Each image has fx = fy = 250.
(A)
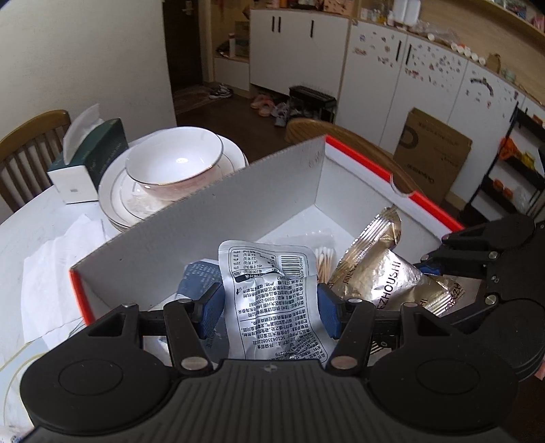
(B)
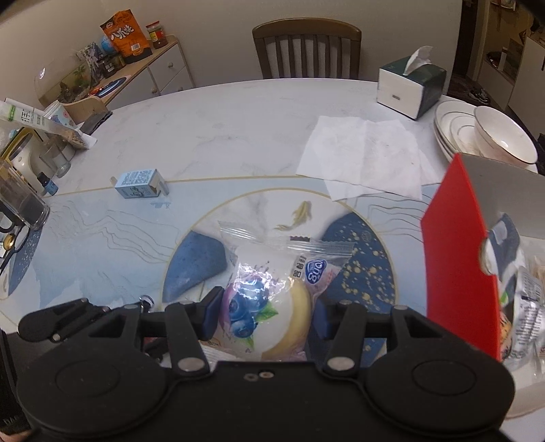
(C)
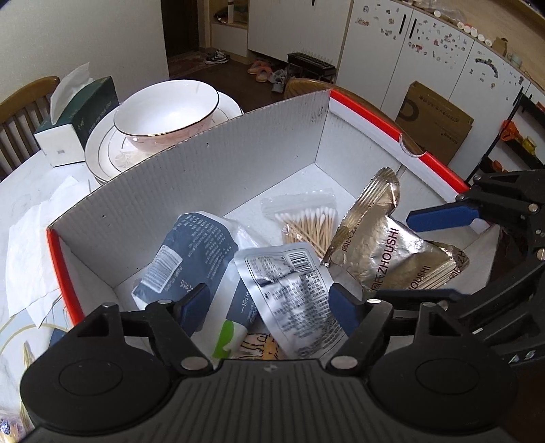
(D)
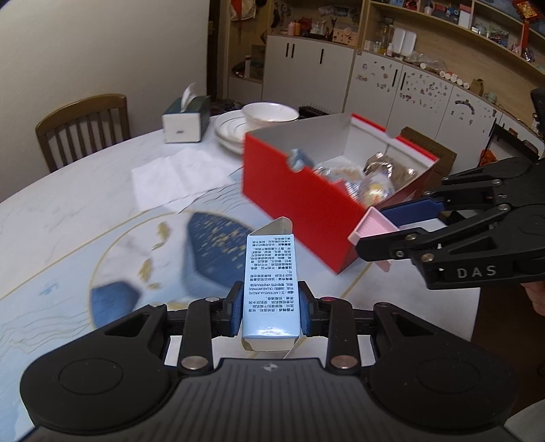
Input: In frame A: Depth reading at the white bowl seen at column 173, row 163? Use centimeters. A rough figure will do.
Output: 30
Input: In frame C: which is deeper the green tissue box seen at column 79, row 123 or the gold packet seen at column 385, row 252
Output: green tissue box
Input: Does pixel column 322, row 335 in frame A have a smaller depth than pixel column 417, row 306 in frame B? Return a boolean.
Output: true
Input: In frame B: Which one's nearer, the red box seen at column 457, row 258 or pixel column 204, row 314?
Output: pixel column 204, row 314
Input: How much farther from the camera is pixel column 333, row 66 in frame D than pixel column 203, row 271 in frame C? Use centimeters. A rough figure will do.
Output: 162
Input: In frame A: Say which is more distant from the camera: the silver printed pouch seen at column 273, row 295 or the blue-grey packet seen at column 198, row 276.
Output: blue-grey packet
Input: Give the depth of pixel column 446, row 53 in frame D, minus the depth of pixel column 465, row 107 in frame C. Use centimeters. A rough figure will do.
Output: 20
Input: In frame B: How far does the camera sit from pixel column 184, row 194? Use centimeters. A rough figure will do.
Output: 33
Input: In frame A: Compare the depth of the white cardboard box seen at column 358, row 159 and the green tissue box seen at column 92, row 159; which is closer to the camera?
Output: white cardboard box
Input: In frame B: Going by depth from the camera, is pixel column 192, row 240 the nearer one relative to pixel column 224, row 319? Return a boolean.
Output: false
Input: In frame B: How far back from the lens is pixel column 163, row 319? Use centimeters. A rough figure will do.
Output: 8
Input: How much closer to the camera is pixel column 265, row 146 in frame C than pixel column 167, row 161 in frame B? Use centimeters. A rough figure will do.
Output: 15
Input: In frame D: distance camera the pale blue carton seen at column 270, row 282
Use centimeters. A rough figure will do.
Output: 14
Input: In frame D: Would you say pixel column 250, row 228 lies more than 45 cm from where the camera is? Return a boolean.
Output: false
